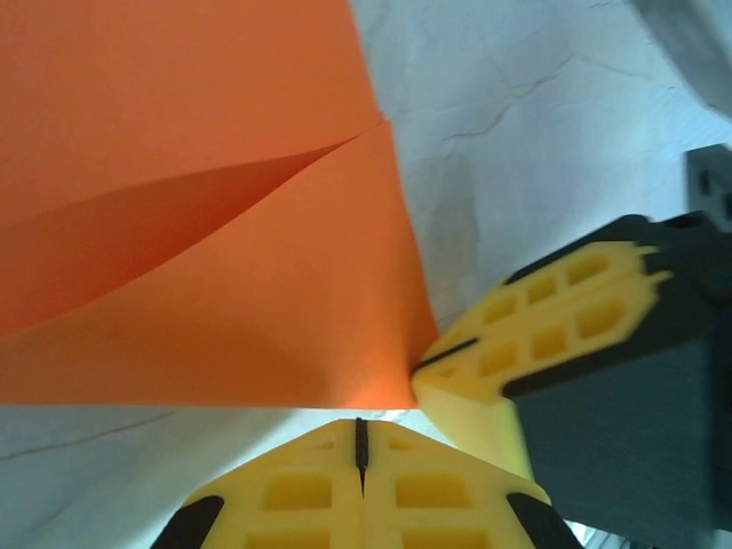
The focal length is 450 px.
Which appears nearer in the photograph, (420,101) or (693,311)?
(693,311)

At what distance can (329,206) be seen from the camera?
9.4 centimetres

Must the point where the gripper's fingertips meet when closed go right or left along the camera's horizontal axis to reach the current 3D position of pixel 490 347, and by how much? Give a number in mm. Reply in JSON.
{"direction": "right", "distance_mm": 30}

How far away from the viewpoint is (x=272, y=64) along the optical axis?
8.2cm

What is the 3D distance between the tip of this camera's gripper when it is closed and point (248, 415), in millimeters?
25

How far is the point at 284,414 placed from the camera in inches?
3.99

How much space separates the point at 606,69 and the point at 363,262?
5.02 inches

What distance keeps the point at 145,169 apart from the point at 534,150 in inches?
4.61

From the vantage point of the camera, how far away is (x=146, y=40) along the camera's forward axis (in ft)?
0.227

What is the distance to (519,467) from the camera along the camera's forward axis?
97 millimetres

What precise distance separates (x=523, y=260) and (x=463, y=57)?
0.225ft

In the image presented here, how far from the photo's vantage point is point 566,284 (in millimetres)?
107

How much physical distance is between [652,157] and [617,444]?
167 mm

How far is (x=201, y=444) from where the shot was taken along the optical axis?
0.090 meters

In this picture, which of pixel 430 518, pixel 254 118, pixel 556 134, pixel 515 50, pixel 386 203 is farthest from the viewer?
pixel 556 134

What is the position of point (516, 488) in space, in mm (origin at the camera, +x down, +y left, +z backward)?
(31, -22, -64)

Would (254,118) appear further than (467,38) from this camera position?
No

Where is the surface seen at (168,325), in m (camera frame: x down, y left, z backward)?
(0.009, 0.033, -0.078)

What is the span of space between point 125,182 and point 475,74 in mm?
92

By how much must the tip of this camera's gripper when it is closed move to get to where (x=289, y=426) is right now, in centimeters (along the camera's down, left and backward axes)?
(-0.1, 1.7, -1.0)

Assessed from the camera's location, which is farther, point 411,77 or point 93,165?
point 411,77

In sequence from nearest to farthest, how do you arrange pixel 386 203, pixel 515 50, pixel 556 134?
pixel 386 203 → pixel 515 50 → pixel 556 134

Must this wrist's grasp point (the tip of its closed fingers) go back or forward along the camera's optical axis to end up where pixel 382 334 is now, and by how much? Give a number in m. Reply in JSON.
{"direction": "forward", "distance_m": 0.020}

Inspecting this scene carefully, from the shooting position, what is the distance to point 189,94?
0.244 feet

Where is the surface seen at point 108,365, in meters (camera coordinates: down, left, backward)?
(0.015, 0.041, -0.073)

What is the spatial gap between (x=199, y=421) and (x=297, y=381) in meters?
0.022

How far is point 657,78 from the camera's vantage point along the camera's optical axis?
7.40 inches
